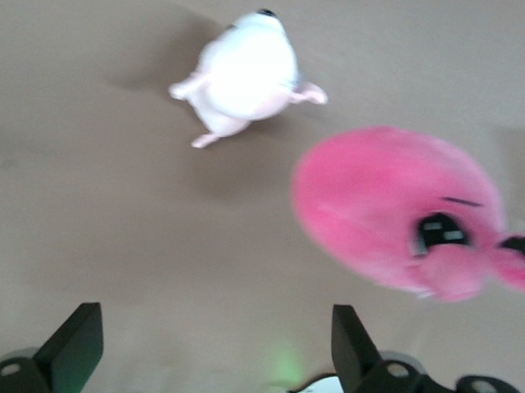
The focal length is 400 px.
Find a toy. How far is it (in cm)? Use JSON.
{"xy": [244, 80], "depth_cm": 39.0}
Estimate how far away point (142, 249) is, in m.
0.591
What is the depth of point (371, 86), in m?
0.601
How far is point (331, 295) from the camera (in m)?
0.712
